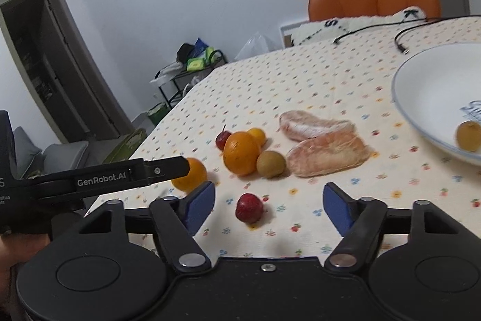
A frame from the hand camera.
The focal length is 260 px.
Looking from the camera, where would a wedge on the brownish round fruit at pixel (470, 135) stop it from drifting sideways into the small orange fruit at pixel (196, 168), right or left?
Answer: Left.
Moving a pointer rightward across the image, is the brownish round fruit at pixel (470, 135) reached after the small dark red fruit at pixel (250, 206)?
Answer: Yes.
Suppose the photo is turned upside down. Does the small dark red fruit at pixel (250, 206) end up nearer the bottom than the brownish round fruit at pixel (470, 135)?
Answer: No.
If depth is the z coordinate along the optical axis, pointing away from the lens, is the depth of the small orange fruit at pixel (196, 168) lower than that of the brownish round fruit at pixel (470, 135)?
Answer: No.
